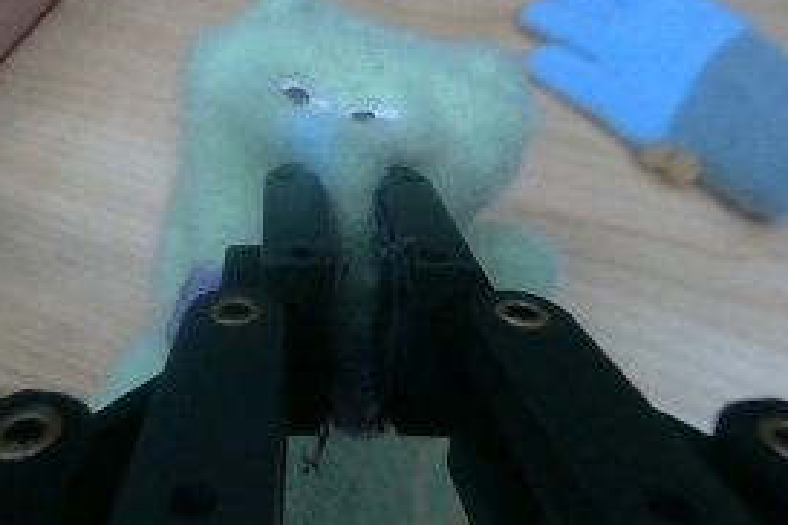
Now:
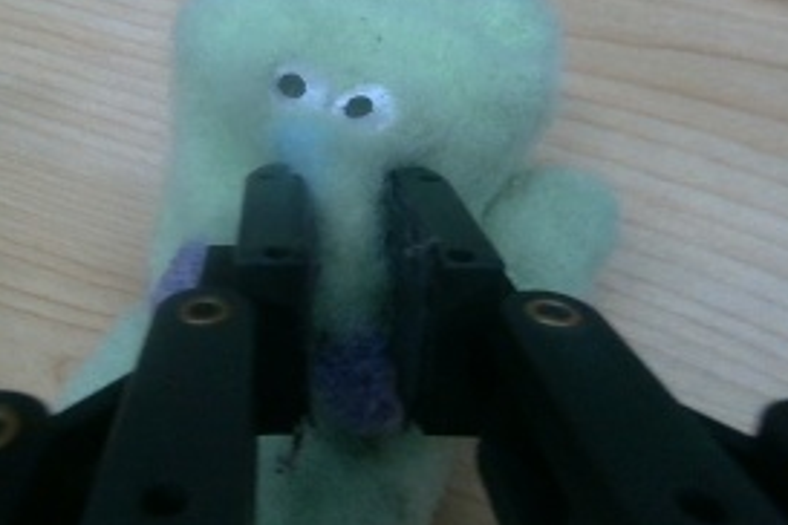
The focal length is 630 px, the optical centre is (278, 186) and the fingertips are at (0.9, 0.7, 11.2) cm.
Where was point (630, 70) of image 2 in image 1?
[571, 244]
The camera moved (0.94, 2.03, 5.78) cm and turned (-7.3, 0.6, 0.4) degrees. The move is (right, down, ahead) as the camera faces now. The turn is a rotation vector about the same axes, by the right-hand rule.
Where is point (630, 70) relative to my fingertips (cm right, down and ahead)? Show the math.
Match in image 1: (571, 244)
Lens distortion: small
Corrected for the turn = (571, 244) rotated by (7.3, -0.6, -0.4) degrees = (562, 161)
Parallax in y = 161 - 70 = 91 px
Pixels from centre = 161 - 186 = -25 px
Depth = (focal length * move down - pixels from centre * move ahead) / parallax = (630 * 2.03 - (-25) * 5.78) / 91 = (1278.9 - (-144.5)) / 91 = 1423.4 / 91 = 15.6 cm
Right of the camera = (x - centre x) * depth / focal length = (630 - 278) * 15.6 / 630 = 8.7 cm
Down from the camera = (y - centre y) * depth / focal length = (70 - 186) * 15.6 / 630 = -2.9 cm
From the fingertips = (right, down, depth) - fingertips = (8.7, -2.9, 15.6) - (0.9, 0.7, 11.2) = (7.8, -3.6, 4.4) cm
Would the fingertips close on that exact spot? no
